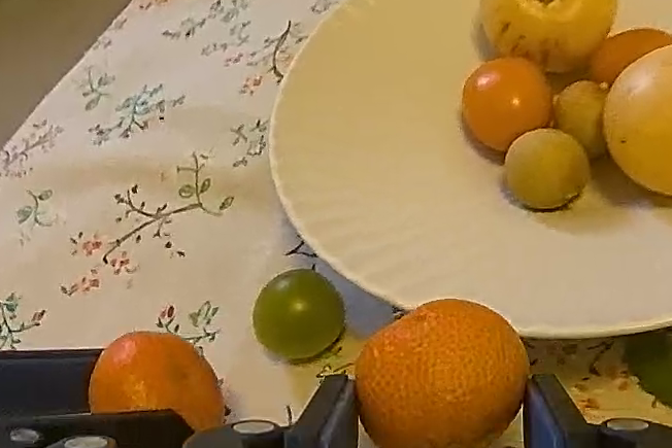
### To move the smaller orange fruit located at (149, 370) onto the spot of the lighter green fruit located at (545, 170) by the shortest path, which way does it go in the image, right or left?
right

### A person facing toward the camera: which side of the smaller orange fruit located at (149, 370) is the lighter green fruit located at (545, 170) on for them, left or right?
left

